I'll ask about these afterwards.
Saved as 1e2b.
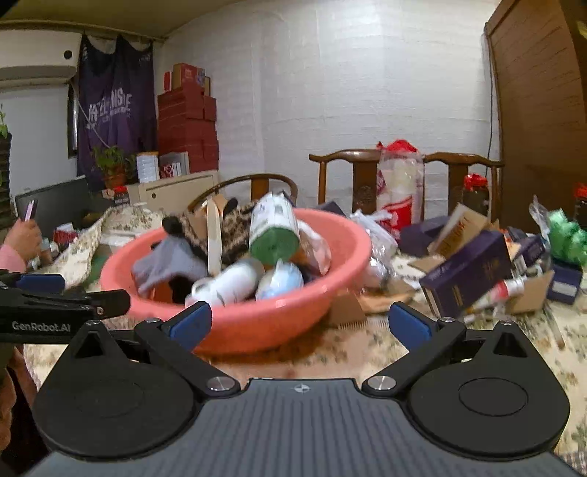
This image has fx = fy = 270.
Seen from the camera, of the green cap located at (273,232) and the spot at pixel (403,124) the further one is the spot at pixel (403,124).
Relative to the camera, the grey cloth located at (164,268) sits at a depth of 28.8 cm.
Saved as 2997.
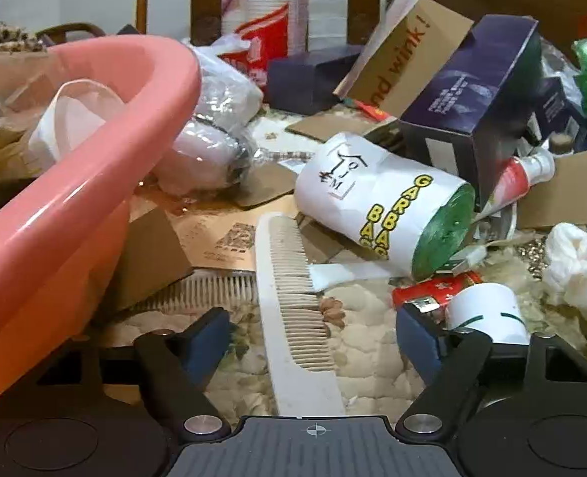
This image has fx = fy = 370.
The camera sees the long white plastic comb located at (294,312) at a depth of 16.5 cm.
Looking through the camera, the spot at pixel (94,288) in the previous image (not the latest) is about 43.6 cm away.
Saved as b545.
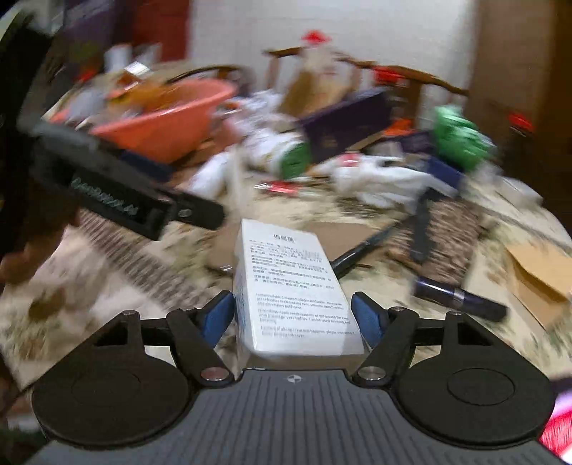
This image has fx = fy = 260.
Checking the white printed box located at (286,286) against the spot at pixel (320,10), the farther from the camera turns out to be the spot at pixel (320,10).
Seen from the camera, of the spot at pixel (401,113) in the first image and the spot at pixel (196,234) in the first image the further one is the spot at pixel (401,113) in the first image.
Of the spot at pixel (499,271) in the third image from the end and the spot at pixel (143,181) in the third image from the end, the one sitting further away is the spot at pixel (143,181) in the third image from the end.
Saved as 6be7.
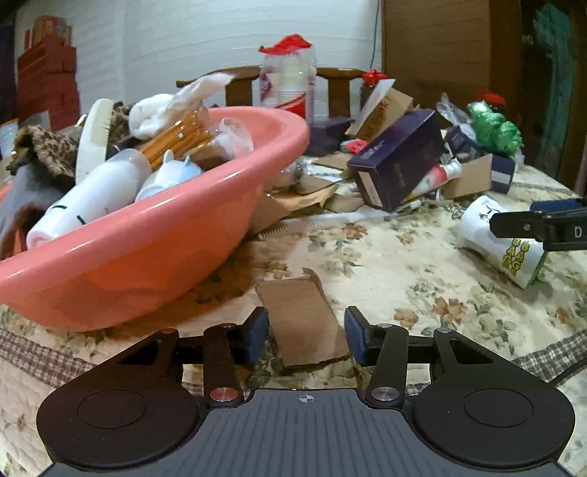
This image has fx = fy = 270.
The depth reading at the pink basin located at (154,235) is 8.3 cm.
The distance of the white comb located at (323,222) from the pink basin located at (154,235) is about 19.9 cm.
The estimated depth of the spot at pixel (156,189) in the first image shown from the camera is 125.4 cm.
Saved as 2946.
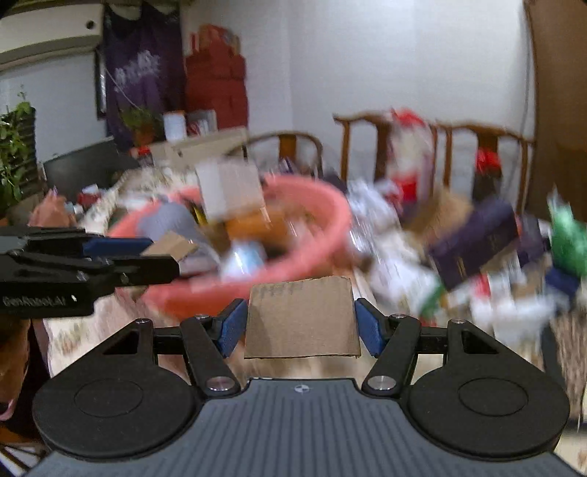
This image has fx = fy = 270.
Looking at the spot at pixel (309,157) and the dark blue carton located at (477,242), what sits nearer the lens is the dark blue carton located at (477,242).
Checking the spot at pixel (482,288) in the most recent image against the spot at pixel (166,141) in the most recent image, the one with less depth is the spot at pixel (482,288) in the most recent image.
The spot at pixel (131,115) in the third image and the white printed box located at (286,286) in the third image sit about 31.0 cm from each other.
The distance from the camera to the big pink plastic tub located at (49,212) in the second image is 5.8 cm.
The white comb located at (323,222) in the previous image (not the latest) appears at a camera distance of 26.9 cm.
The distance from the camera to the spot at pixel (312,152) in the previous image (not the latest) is 48.1 cm.
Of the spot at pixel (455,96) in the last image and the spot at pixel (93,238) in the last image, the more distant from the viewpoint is the spot at pixel (455,96) in the last image.
